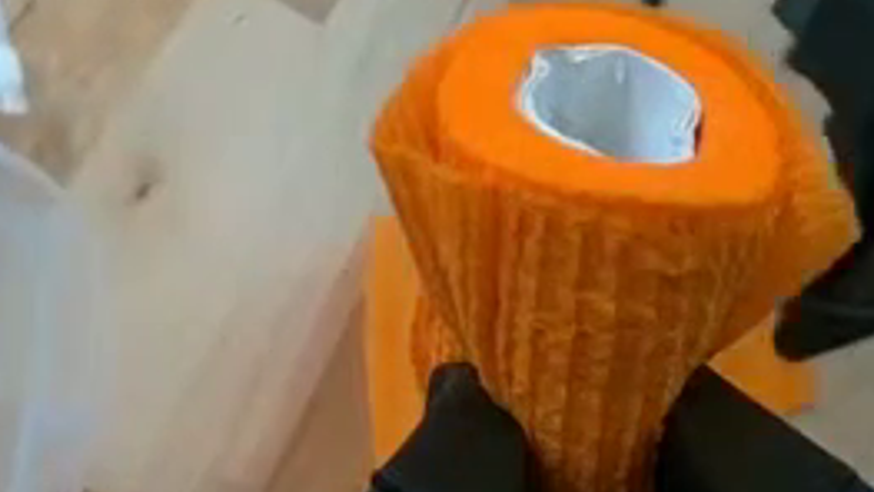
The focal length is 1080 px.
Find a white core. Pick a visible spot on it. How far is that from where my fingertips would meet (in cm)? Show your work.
Where the fingertips would meet: pixel (590, 400), depth ~ 11.0 cm
White core: pixel (606, 104), depth ~ 10.4 cm
Ahead = object depth - fingertip depth = 10.4 - 11.0 = -0.6 cm
Right of the fingertips ~ 0.1 cm
Down from the fingertips ~ -2.9 cm
Total distance = sqrt(ahead**2 + right**2 + down**2) = sqrt((-0.6)**2 + 0.1**2 + (-2.9)**2) = 3.0 cm
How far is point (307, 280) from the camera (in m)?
0.363
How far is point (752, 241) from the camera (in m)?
0.089
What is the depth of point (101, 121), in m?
0.357
